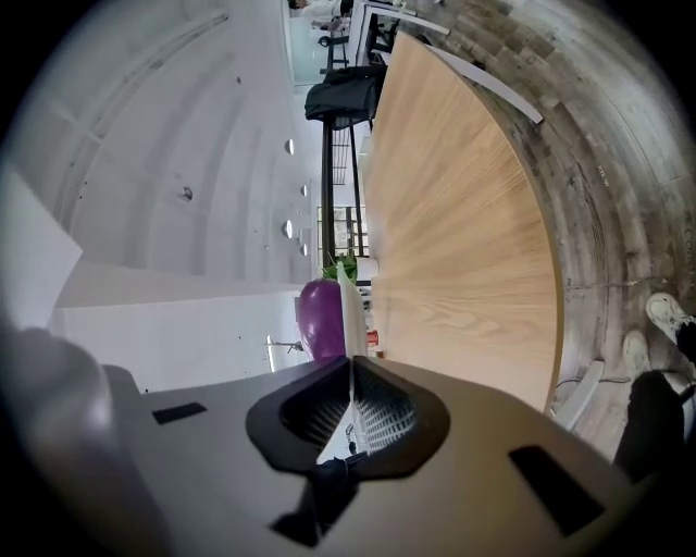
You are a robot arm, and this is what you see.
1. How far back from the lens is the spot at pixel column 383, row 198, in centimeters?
57.2 cm.
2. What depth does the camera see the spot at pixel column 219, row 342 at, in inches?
109.7 in.
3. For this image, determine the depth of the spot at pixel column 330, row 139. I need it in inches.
40.1 in.
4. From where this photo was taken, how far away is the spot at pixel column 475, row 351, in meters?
0.186 m.
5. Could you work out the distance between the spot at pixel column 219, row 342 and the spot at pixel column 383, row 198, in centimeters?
402.2 cm.
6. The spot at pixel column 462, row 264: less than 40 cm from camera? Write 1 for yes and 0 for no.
1
